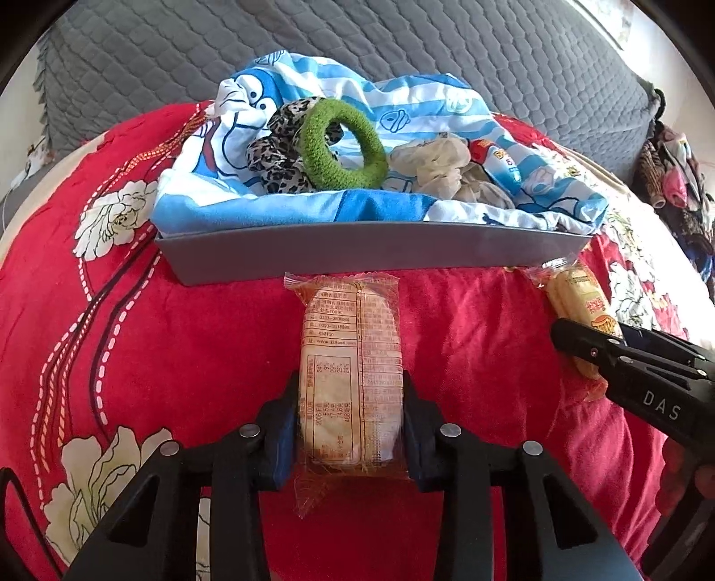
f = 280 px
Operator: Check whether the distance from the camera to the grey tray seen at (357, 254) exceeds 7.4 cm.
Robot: yep
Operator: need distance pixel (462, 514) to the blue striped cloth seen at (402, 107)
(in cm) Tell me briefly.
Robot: The distance from pixel (462, 514) to the blue striped cloth seen at (402, 107) is 32.3 cm.
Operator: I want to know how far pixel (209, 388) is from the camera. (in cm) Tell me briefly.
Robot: The z-distance from the camera to pixel (209, 388) is 11.4 cm.
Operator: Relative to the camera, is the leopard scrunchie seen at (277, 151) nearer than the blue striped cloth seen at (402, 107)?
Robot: yep
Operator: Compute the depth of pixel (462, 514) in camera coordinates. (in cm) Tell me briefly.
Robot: Along the camera's viewing axis, pixel (462, 514) is 4.5 cm out.
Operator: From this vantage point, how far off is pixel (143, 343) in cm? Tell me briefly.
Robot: Seen from the camera, pixel (143, 343) lies at a depth of 11.7 cm.
